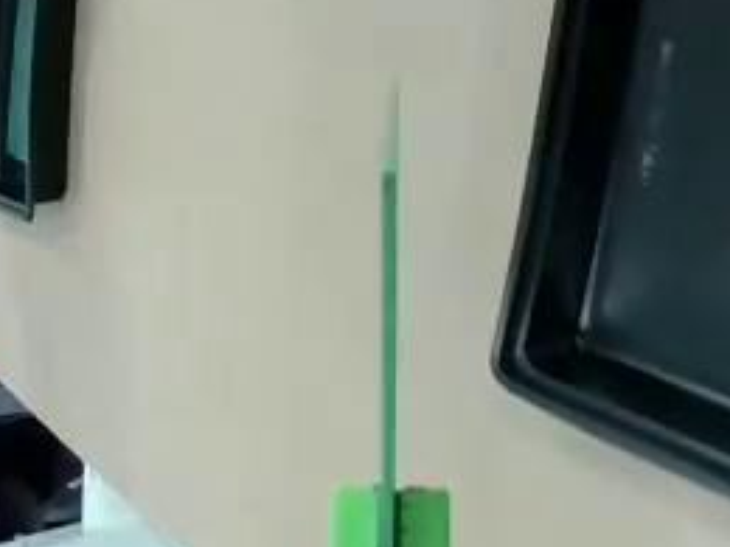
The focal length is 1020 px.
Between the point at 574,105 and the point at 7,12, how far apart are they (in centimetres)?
49.9

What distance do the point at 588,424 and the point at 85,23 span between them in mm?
418

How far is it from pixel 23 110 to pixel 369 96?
34.2 cm

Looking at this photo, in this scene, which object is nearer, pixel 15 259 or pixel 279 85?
pixel 279 85

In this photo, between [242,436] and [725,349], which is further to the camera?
[242,436]

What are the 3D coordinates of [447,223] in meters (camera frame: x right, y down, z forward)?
(0.030, -0.019, 0.369)

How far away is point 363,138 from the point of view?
1.314 feet

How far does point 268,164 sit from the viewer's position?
1.470 ft

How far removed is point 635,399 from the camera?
28.8 centimetres

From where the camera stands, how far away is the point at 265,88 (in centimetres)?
44.6

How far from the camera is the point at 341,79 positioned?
407mm

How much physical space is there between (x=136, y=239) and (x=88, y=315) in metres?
0.081

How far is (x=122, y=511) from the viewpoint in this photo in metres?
0.845

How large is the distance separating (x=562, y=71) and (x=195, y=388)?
11.40 inches

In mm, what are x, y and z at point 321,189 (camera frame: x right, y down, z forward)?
(-18, -35, 421)

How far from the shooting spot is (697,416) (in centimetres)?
27.8

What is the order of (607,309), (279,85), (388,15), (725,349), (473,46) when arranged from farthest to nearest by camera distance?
(279,85) > (388,15) > (473,46) > (607,309) > (725,349)

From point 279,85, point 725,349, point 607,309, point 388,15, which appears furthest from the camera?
point 279,85

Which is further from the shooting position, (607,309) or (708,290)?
(607,309)

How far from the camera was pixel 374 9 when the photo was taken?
38.9 centimetres

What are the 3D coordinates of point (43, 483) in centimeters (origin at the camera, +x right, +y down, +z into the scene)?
(-84.1, 55.0, 250.5)

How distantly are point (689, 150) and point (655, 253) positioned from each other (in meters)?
0.034

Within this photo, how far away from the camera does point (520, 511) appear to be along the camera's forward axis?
352 mm
